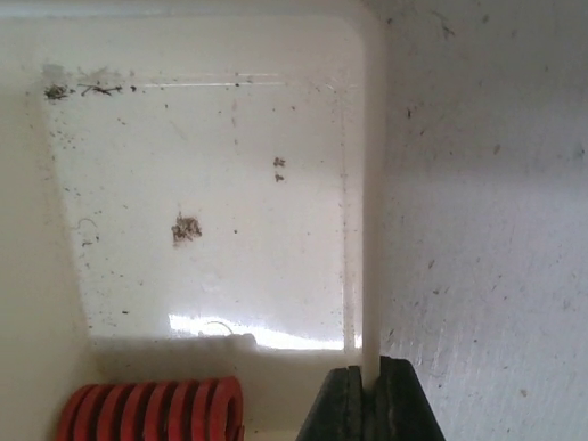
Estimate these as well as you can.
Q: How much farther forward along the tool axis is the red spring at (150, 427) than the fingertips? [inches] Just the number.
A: 0.9
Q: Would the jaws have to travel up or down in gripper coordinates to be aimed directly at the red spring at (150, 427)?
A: down
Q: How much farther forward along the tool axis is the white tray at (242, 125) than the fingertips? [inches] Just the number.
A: 2.5
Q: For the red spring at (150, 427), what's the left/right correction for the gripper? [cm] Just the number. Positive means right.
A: -6.6
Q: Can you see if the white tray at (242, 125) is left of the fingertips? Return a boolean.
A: true
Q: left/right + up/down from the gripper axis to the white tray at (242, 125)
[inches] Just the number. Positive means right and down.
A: (-1.5, -1.6)
